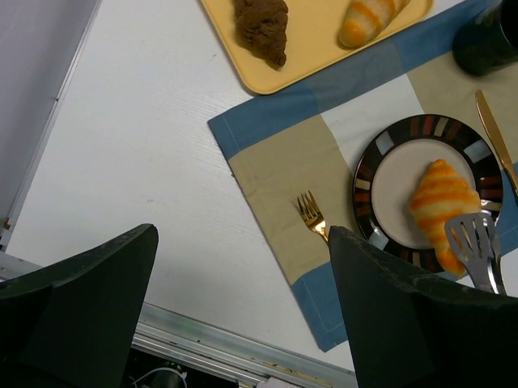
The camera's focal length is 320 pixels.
How far in the gripper's pointing direction does the striped golden roll at (367, 16) lie beyond the fingertips? Report lengths in cm. No need to be exact. Number only.
37
Relative to the fingertips, is the golden-orange ridged croissant at (445, 196) or the gold fork nearer?
gold fork
Say whether the plate at (394, 162) is less than 89 centimetres from the pincer tips. Write 1 for yes and 0 for no.
1
Tell me the sideways offset of the striped golden roll at (367, 16) relative to the end effector. Report lengths in cm. No need to be exact. Number only. Count right as positive.
16
How far the fingers are from the dark brown lumpy chunk? Report lengths in cm. No need to be exact. Number only.
35
